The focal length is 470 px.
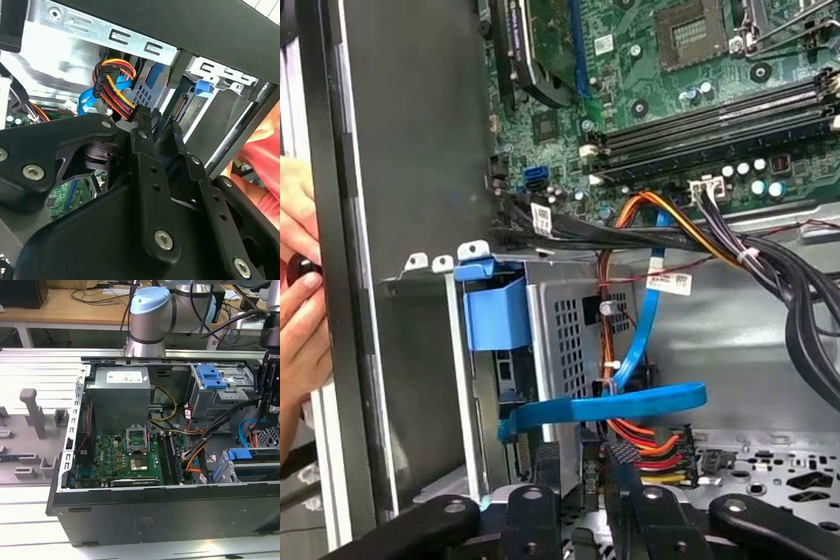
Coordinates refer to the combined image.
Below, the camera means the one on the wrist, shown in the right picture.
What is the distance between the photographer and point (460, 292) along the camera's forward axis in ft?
0.703

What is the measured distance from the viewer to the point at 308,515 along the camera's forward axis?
1.678 m

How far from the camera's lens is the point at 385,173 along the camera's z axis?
0.242 meters

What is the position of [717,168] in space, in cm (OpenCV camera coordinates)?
(9.6, -6.8, 28.5)

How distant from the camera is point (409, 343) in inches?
10.04

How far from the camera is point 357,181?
0.731 feet

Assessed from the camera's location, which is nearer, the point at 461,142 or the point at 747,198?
the point at 747,198

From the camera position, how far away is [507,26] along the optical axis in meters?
0.356

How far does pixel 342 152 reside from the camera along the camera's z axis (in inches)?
8.80

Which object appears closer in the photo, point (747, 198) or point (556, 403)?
point (556, 403)

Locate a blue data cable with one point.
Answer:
(603, 405)

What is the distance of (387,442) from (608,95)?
25.7 cm

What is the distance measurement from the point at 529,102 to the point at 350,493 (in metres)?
0.283

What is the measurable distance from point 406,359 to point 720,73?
0.833ft

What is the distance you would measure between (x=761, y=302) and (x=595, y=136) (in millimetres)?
154

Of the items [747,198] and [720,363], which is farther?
[720,363]

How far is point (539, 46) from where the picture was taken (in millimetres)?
276

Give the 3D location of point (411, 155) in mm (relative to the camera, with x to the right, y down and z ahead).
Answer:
(-87, -72, 268)
